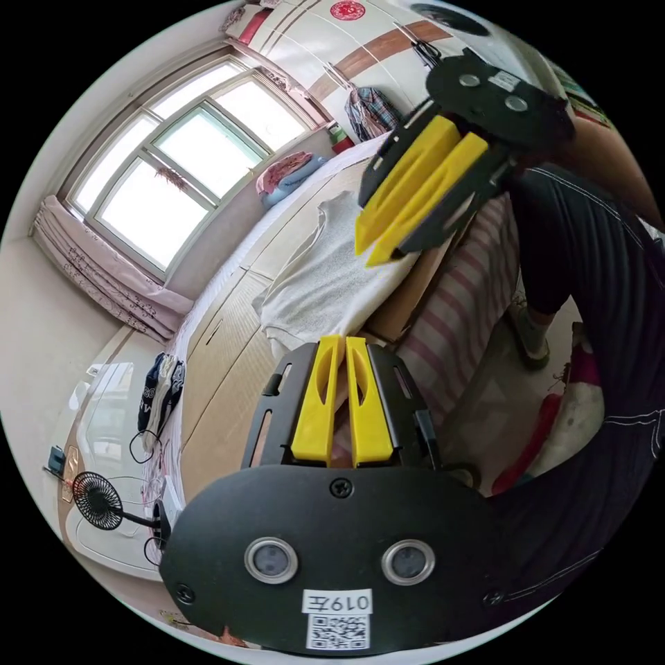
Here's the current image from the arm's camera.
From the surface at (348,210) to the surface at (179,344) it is 174.8 centimetres.
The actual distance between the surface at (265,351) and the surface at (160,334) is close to 244.7 centimetres.
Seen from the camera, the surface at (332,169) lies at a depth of 123.1 centimetres.
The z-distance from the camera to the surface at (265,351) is 37.3 centimetres.
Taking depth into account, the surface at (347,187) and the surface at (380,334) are 68.3 centimetres apart.
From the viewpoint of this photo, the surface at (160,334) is 179.5 centimetres away.
